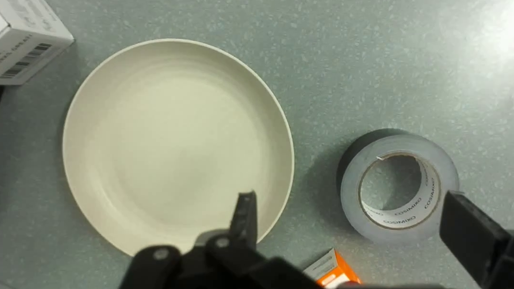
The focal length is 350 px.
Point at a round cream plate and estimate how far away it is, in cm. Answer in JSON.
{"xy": [178, 137], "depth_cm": 40.4}
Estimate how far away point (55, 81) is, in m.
0.403
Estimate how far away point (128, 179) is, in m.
0.416
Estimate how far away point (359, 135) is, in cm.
39.6
